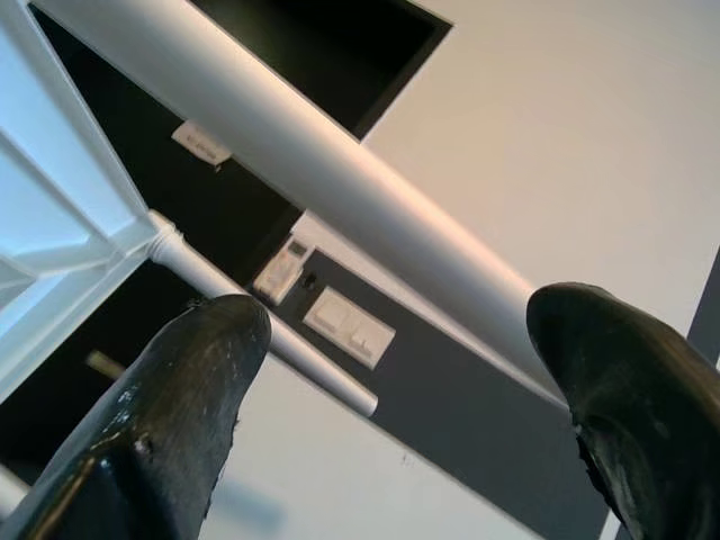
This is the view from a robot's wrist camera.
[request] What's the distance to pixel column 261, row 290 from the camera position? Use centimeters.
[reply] 79.0 cm.
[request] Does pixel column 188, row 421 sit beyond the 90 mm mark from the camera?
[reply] No.
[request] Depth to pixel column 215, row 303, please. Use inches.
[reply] 3.4 in.
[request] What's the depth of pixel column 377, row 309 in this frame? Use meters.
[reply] 0.788 m.
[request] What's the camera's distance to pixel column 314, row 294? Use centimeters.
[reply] 79.0 cm.
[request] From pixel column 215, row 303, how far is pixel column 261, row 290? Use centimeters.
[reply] 72.0 cm.
